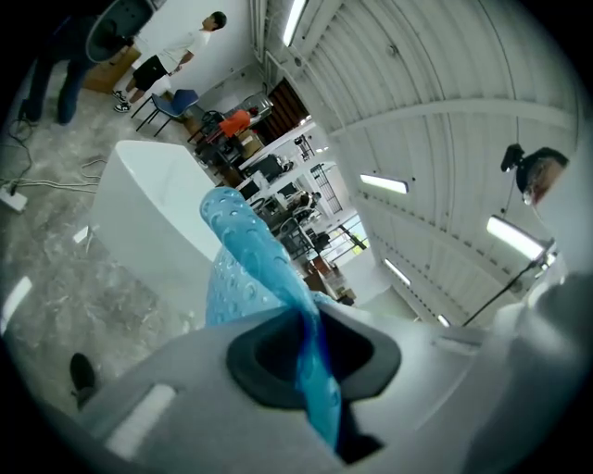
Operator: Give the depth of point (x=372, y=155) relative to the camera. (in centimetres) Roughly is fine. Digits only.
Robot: 248
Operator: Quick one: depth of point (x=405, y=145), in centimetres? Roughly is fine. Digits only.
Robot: 160
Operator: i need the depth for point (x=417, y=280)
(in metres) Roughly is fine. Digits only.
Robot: 3.20
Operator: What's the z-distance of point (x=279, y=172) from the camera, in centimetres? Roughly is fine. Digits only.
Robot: 355
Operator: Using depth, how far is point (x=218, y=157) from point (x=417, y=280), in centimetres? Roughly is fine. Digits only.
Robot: 611
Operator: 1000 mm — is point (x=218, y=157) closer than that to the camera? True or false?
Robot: False
